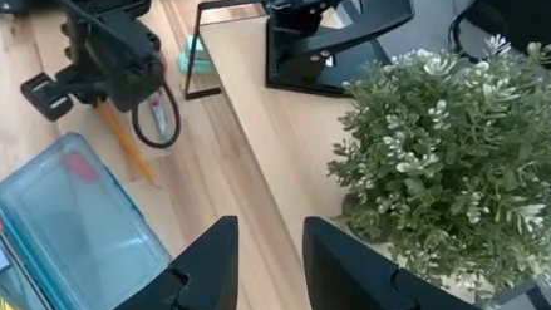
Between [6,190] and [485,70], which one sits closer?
[485,70]

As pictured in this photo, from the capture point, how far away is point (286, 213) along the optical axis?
41.0 centimetres

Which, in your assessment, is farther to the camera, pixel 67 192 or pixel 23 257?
pixel 67 192

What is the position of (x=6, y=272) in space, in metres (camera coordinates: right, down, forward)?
(-0.308, 0.135, 0.434)

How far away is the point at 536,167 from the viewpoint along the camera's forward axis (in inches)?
10.19

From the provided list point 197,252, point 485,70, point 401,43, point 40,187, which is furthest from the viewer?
point 401,43

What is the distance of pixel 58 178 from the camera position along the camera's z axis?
497mm

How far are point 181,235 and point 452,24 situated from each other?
2003 mm

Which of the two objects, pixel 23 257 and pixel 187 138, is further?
pixel 187 138

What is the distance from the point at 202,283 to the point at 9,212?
50.2cm

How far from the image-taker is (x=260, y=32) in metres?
0.51

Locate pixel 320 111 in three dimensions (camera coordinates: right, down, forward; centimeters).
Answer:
(5.1, -5.1, 48.3)

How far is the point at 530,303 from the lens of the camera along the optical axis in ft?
4.29

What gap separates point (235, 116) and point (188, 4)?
0.35 metres

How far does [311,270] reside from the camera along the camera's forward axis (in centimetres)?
9.7

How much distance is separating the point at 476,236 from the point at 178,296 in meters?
0.26

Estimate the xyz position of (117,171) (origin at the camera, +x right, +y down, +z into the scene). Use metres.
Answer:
(-0.213, 0.022, 0.529)

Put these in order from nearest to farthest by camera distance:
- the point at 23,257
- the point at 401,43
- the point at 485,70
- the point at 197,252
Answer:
1. the point at 197,252
2. the point at 485,70
3. the point at 23,257
4. the point at 401,43

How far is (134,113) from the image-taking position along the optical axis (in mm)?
522

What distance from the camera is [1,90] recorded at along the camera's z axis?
53.2 centimetres

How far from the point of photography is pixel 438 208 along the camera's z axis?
11.17 inches

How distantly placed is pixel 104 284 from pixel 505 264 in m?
0.40

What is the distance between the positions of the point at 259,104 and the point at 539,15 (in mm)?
1812
